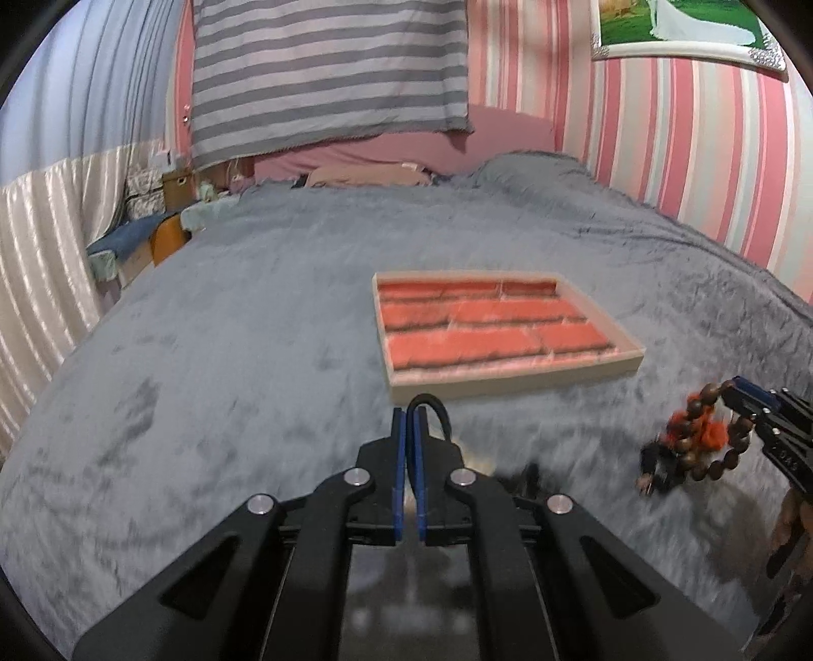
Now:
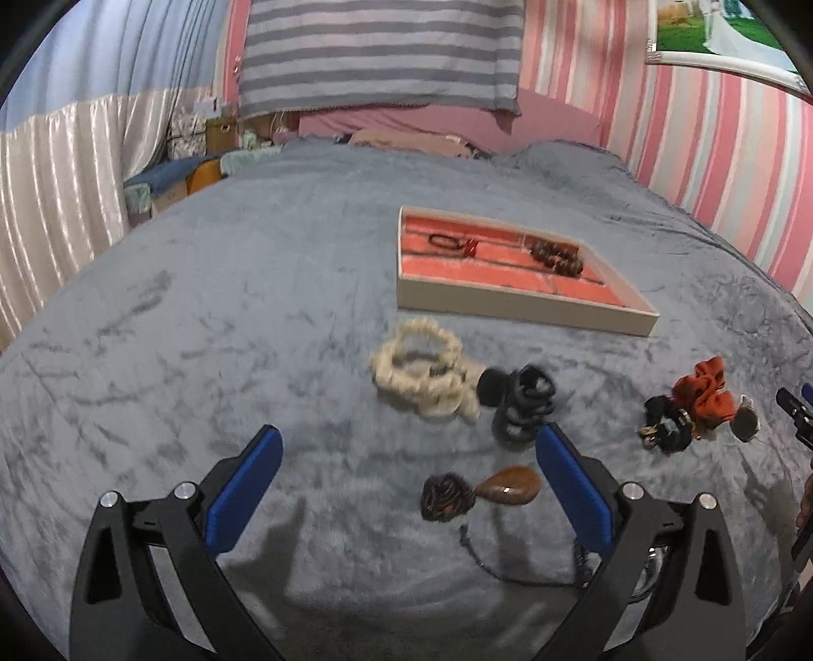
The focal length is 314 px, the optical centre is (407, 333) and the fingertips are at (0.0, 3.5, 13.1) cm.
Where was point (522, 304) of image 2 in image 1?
[513, 381]
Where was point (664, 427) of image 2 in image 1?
[658, 475]
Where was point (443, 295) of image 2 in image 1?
[437, 389]
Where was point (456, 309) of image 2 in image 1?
[451, 397]
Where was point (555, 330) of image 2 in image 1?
[548, 396]
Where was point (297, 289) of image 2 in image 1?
[288, 394]
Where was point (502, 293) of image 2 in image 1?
[494, 377]
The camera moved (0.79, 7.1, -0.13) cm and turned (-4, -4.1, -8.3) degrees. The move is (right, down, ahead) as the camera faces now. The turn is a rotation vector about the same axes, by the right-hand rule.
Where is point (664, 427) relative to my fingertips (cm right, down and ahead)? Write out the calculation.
In image 1: (658, 475)
Lens distortion: too large to triangulate
Estimated depth ≈ 19.3 cm
Right of the camera ≈ 22.1 cm
Down from the camera ≈ 8.0 cm
Offset = (right, down, depth) − fingertips = (22.1, 8.0, 19.3) − (0.0, 3.5, 13.1) = (22.1, 4.5, 6.2) cm
Between the fingers? no
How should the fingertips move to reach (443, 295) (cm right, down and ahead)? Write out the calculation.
In image 1: (437, 389)
Lens distortion: small
Without the rotation = (437, 389) rotated by (4, 4.1, 8.3) degrees = (453, 372)
Disparity in y = 372 − 295 = 77 px
Pixels from centre = 372 − 333 = 39 px
Depth = (focal length × move down − pixels from centre × move ahead) / disparity = (314 × 7.1 − 39 × (-0.13)) / 77 = (2229.4 − (-5.07)) / 77 = 2234.47 / 77 = 29.0 cm
Right of the camera = (x − centre x) × depth / focal length = (443 − 407) × 29.0 / 314 = 3.3 cm
Down from the camera = (y − centre y) × depth / focal length = (295 − 333) × 29.0 / 314 = -3.5 cm
Offset = (right, down, depth) − fingertips = (3.3, -3.5, 29.0) − (0.0, 3.5, 13.1) = (3.3, -7.0, 15.9) cm
Between the fingers? no
